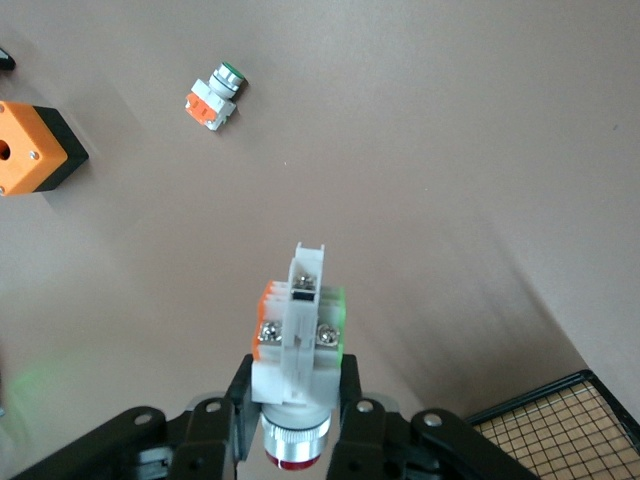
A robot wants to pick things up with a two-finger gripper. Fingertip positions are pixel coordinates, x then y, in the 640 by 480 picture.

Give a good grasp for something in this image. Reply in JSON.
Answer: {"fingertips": [[200, 77], [241, 113]]}

